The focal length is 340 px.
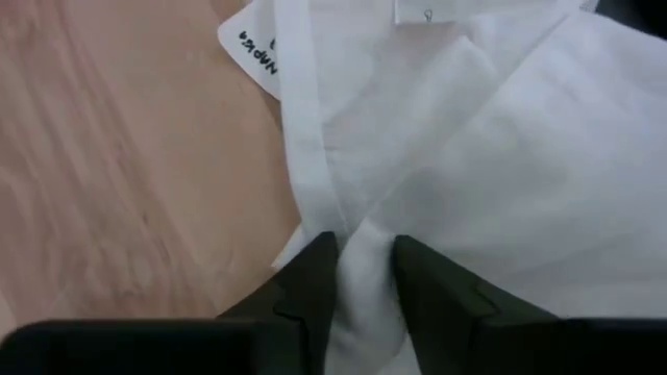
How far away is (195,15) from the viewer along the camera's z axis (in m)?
0.103

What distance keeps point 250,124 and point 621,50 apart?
14.0 cm

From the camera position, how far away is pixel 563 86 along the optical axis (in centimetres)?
12.0

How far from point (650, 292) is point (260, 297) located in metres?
0.128

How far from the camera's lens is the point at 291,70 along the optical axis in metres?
0.104

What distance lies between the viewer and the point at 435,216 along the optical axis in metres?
0.104

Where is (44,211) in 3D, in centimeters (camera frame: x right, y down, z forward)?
(-7.6, 0.6, 8.7)

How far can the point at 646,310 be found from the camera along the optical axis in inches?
4.34

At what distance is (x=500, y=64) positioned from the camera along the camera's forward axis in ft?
0.390

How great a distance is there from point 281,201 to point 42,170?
0.209 ft

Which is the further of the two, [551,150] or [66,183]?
[551,150]

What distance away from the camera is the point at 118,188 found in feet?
0.301

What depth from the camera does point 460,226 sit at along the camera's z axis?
0.343 feet

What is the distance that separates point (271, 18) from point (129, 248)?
0.263 ft

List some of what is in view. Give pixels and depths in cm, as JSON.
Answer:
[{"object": "white cloth", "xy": [490, 166], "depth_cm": 10.8}]

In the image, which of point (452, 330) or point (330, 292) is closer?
point (452, 330)

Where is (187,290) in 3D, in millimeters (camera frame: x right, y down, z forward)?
(-40, 27, 90)
